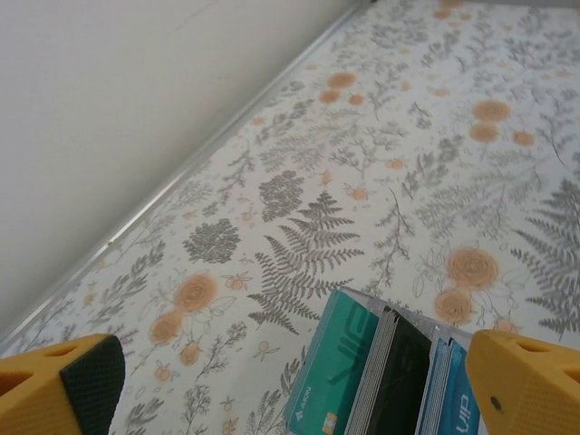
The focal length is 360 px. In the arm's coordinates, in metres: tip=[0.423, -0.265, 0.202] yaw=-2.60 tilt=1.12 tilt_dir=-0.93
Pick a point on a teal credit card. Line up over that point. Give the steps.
Teal credit card: pixel (323, 393)
Where the gripper would land: (343, 426)
Gap right in the picture: about -0.010 m
Gap up in the picture: about 0.018 m
Picture right, in the arm's axes = (cos(yaw), sin(yaw)) = (cos(-2.60), sin(-2.60)) = (-0.857, -0.516)
Picture up, in the arm's axes = (-sin(yaw), cos(yaw)) = (0.516, -0.857)
Move = gap right * picture right + gap up * picture up = -0.010 * (-0.857, -0.516) + 0.018 * (0.516, -0.857) = (0.018, -0.010) m
Target = tip + move = (0.423, -0.265) + (0.018, -0.010) = (0.441, -0.275) m
Distance to move = sqrt(0.018^2 + (-0.010)^2) = 0.021 m
Lined up before the move (within 0.02 m)? 0.021 >= 0.02, so no
